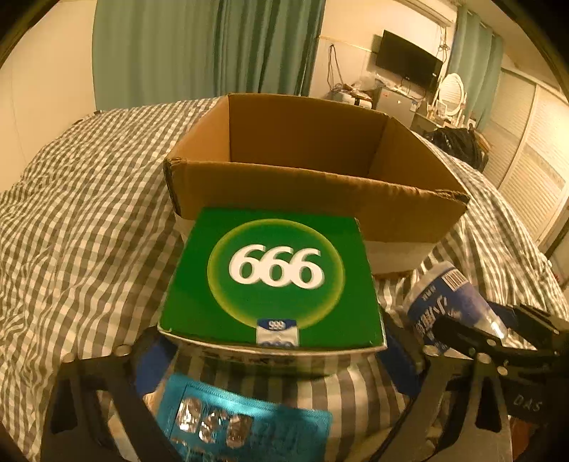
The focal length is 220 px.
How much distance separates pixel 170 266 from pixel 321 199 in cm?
14.3

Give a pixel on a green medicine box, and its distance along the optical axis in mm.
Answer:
(274,277), 90 mm

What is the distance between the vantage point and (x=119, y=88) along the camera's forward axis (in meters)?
0.551

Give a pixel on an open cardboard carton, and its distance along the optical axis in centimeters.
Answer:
(313,185), 10.9 centimeters

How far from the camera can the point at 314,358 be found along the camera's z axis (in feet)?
0.244

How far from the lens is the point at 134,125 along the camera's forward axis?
362 mm

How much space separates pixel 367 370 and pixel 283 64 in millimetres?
2344

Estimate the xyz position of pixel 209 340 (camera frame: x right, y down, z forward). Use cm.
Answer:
(-2.4, 3.6, 7.2)

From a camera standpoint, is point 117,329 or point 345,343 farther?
point 117,329

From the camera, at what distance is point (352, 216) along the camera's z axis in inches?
4.81

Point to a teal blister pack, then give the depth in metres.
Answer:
(242, 423), 0.081 metres

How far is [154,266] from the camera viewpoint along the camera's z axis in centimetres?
17.2

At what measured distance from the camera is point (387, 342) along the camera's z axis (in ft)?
0.261

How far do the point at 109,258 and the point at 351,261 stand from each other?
8.45 inches

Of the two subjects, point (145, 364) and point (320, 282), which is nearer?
point (145, 364)

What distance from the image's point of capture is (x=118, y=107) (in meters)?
0.594

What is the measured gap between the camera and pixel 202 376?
0.119 metres

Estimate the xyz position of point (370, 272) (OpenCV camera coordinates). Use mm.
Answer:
(43, 13, 94)

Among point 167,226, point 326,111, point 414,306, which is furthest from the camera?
point 326,111

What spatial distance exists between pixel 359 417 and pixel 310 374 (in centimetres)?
4.7

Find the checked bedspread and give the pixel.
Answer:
(82, 227)
